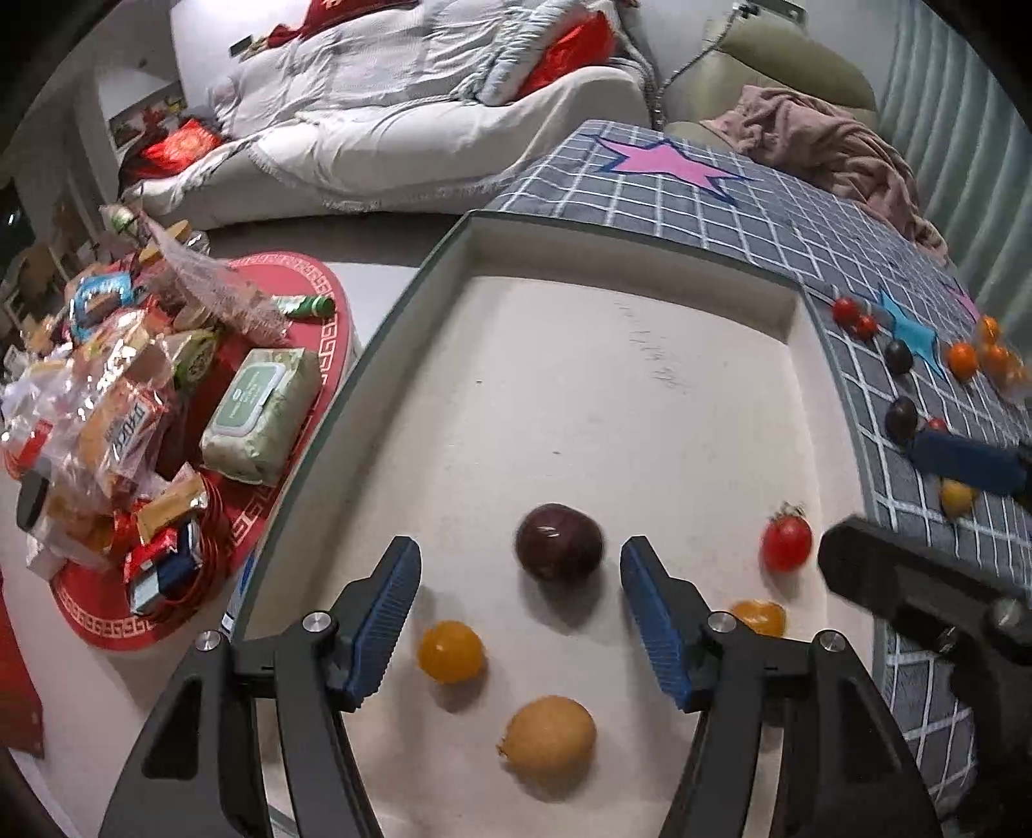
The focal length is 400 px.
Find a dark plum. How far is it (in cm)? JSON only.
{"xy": [558, 543], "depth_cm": 11.1}
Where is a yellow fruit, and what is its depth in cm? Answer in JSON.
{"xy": [550, 739], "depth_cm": 8.3}
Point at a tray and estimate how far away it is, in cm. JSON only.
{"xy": [645, 387], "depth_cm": 17.4}
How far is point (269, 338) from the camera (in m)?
0.451
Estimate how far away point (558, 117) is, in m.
0.677
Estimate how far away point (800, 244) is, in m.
0.279
